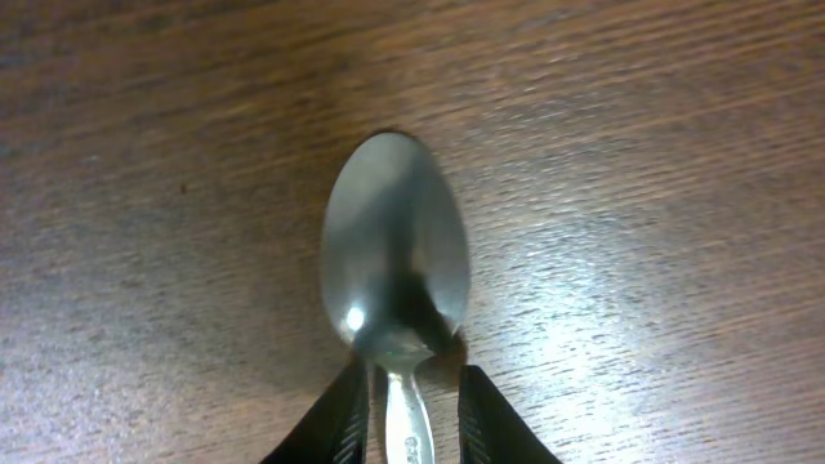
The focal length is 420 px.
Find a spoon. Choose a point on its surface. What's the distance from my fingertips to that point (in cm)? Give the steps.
Where the fingertips would meet: at (408, 384), depth ≈ 9.5 cm
Spoon: at (393, 245), depth ≈ 8.2 cm
Ahead = object depth - fingertip depth = 8.2 - 9.5 = -1.3 cm
Right of the fingertips ≈ -0.3 cm
Down from the fingertips ≈ -3.2 cm
Straight-line distance = √(ahead² + right² + down²) = √((-1.3)² + (-0.3)² + (-3.2)²) = 3.5 cm
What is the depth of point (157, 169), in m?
0.073
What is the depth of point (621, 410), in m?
0.108
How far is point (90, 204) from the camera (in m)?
0.075
